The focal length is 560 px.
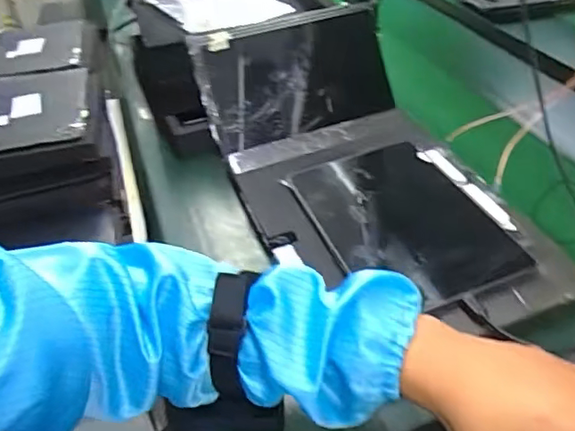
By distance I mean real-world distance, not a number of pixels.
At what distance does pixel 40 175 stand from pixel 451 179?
1.755 ft

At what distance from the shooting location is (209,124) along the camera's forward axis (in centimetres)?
74.2

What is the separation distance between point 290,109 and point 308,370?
466 mm

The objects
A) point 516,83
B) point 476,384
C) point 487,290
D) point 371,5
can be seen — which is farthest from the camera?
point 516,83

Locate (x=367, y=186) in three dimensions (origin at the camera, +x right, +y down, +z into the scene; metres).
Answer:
(0.092, -0.033, 0.631)

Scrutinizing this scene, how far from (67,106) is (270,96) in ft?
0.95

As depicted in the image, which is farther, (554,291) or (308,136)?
(308,136)

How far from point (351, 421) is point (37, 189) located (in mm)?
565

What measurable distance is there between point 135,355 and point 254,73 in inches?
18.01

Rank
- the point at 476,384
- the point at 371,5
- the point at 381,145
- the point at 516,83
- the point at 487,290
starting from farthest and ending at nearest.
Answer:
the point at 516,83, the point at 371,5, the point at 381,145, the point at 487,290, the point at 476,384

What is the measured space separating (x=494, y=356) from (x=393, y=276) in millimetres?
85

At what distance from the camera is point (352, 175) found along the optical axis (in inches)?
25.42

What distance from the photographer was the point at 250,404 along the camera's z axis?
411mm

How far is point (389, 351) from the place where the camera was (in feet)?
1.15

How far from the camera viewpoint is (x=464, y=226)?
0.56 m

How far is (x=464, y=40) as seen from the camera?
1061mm

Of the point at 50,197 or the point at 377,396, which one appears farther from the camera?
the point at 50,197

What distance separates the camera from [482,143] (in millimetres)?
775

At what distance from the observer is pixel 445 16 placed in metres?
1.14

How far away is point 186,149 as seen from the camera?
76.9 cm

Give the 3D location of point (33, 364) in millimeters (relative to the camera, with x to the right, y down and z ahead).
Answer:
(-143, 84, 324)

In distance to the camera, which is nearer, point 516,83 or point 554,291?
point 554,291

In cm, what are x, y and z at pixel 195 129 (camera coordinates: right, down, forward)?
(-12.2, -11.4, 75.0)
